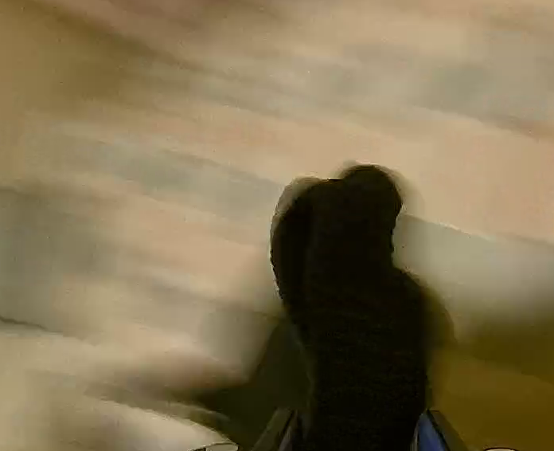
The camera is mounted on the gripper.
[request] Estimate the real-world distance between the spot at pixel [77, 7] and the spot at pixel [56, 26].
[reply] Roughly 0.4 feet
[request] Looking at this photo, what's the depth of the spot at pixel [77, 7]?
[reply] Roughly 6.3 feet
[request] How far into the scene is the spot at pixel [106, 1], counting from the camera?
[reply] Roughly 6.3 feet
